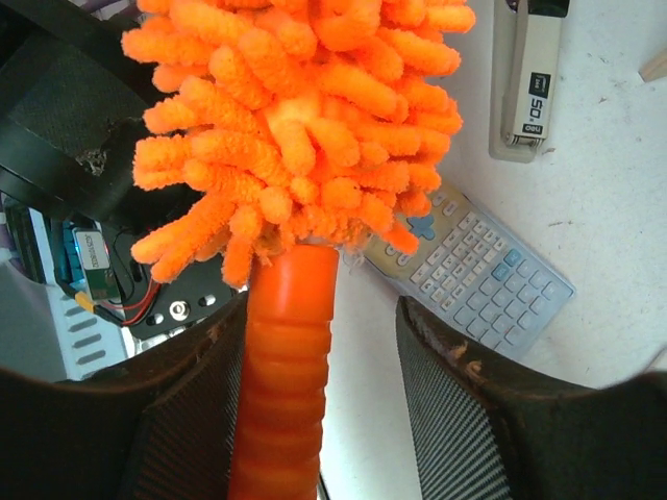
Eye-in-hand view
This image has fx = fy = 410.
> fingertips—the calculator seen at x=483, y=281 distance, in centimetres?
Approximately 15.5 centimeters
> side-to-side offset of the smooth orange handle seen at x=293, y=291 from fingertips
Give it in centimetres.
0.9 centimeters left
